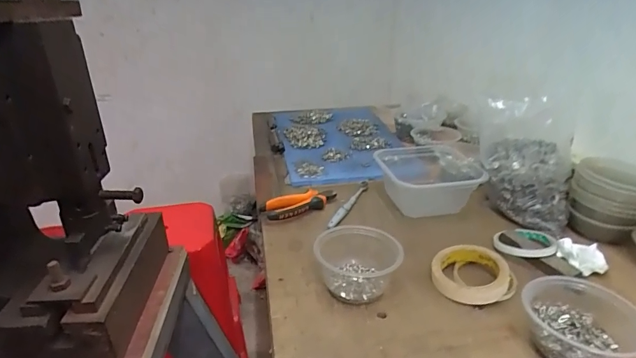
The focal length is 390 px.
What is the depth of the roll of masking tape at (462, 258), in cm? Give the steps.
Edge pixels: (431, 277), (515, 277)
Real span ~ 11.8 cm
Apparent span = 515 - 431 = 84 px
Distance from the camera = focal length * real span / apparent span = 390 * 11.8 / 84 = 54.8 cm
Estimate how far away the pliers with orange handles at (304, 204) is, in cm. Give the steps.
Edge pixels: (263, 213), (336, 194)
Real span ~ 14.0 cm
Apparent span = sqrt((336 - 263)**2 + (213 - 194)**2) = 75 px
Distance from the camera = focal length * real span / apparent span = 390 * 14.0 / 75 = 72.8 cm
